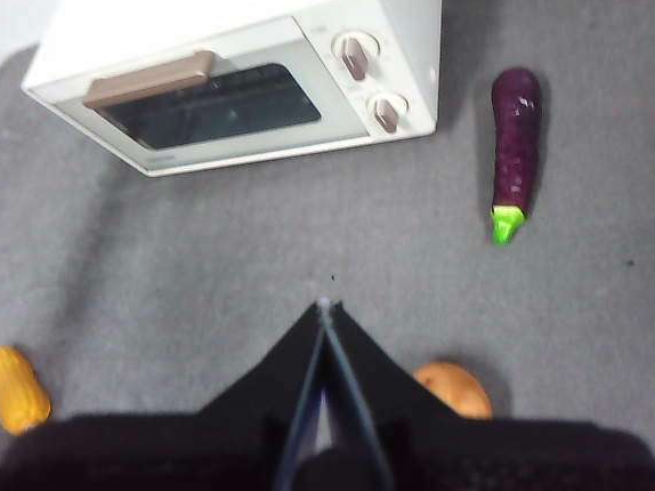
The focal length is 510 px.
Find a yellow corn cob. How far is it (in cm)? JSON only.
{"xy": [19, 399], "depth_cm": 55.0}
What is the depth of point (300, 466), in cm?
9.1
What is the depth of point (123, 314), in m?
0.589
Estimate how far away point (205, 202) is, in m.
0.616
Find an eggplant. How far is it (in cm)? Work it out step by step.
Location: (517, 90)
Edges: (495, 155), (538, 155)
Size in the image = 538 - 495 = 43 px
Physical size ≈ 3.5 cm
Depth = focal length × physical size / size in the image = 510 × 3.5 / 43 = 41.5 cm
